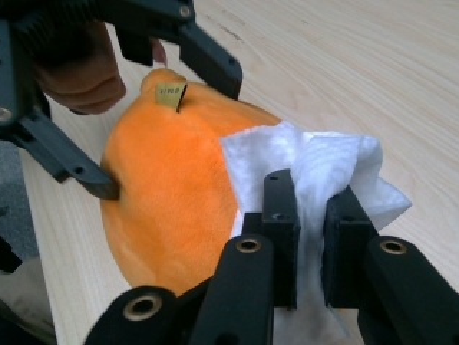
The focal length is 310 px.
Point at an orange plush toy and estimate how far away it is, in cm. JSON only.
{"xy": [168, 219], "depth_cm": 11.1}
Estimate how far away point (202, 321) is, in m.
0.048
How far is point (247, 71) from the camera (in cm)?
33.7
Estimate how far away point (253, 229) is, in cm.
8.1
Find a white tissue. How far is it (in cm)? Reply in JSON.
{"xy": [333, 161], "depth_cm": 9.1}
